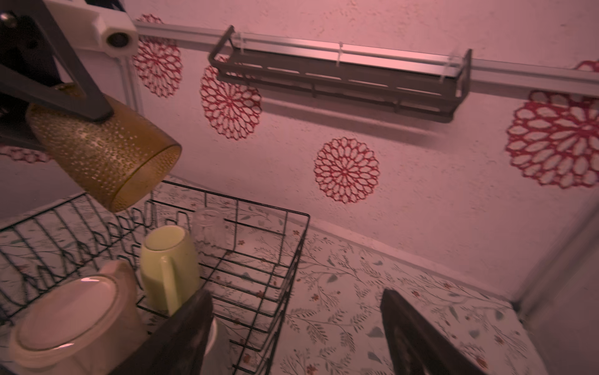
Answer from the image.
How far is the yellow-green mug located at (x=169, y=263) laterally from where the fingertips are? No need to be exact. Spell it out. Left: eighteen centimetres.
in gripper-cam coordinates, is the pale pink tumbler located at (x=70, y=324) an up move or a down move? Down.
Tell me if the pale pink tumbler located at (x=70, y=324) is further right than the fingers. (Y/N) N.
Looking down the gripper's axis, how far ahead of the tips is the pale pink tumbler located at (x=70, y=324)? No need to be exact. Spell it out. Six centimetres.
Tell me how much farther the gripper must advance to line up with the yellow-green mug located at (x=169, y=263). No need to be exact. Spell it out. Sixteen centimetres.
